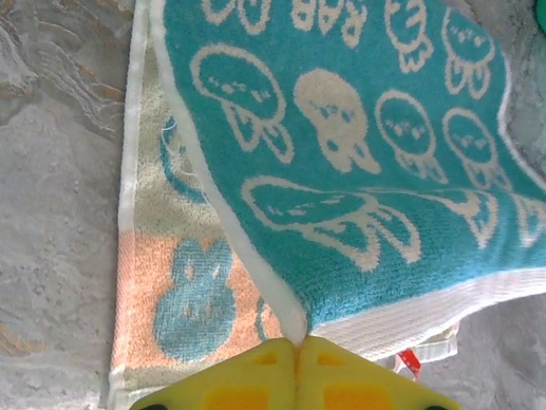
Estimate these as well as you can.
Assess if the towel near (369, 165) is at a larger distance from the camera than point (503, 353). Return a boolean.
false
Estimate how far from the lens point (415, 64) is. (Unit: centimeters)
26.7 centimeters
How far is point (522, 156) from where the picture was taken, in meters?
0.372 meters
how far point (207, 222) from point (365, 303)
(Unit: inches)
4.7 inches
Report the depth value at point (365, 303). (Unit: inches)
4.0 inches
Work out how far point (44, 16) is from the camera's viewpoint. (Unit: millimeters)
164 millimeters
